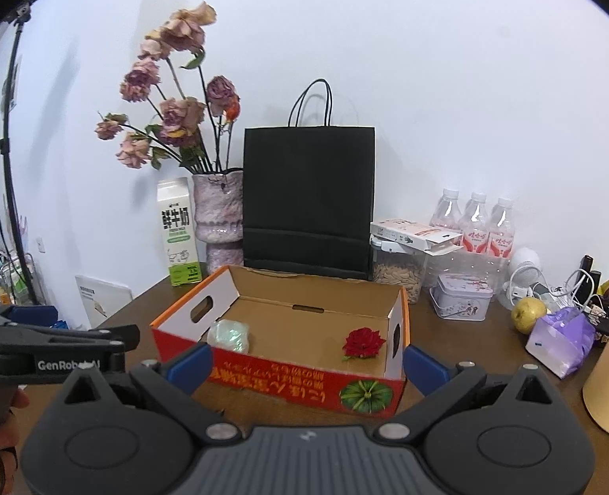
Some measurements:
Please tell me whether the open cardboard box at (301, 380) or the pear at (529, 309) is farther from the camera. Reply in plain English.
Between the open cardboard box at (301, 380) and the pear at (529, 309), the one lying at greater depth is the pear.
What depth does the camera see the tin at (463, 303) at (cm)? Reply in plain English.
The camera is separated from the tin at (463, 303) by 48.0 cm.
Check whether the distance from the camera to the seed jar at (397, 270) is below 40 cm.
Nope.
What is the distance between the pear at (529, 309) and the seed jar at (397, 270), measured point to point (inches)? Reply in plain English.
distance from the pear at (529, 309) to the seed jar at (397, 270) is roughly 10.7 in
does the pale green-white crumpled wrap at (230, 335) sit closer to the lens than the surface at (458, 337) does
Yep.
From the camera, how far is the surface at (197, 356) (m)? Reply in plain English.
The camera sees the surface at (197, 356) at a depth of 0.110 m.
